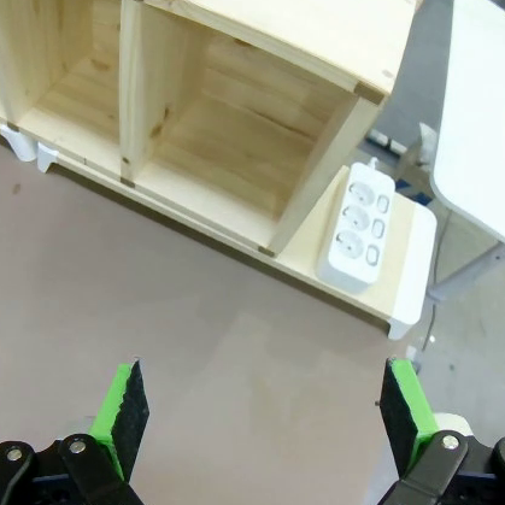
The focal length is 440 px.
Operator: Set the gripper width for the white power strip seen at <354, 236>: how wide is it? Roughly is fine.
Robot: The white power strip seen at <354, 236>: about 0.08 metres.
